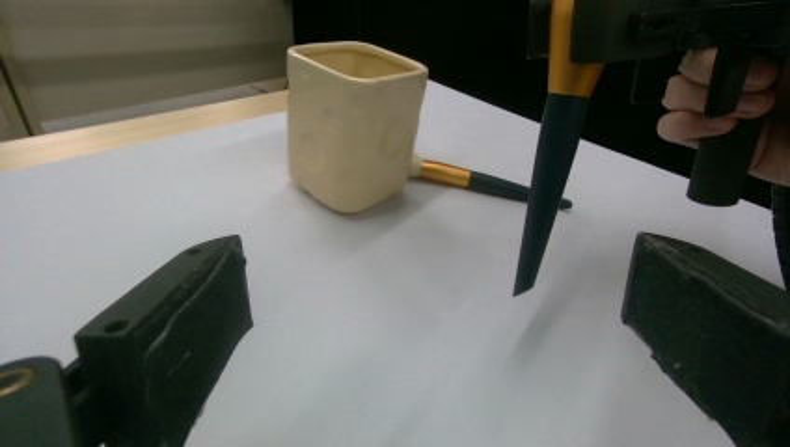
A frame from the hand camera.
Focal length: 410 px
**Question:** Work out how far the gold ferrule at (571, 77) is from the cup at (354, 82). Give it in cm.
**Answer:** About 13.7 cm, straight-line.

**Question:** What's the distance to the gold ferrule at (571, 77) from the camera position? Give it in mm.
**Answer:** 159 mm from the camera.

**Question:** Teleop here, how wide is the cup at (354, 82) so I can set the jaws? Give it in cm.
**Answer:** Around 9.6 cm, I'd say.

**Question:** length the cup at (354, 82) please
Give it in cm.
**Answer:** 13.5 cm or so.

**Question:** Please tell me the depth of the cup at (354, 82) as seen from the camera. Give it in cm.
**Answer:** That's 25.3 cm.

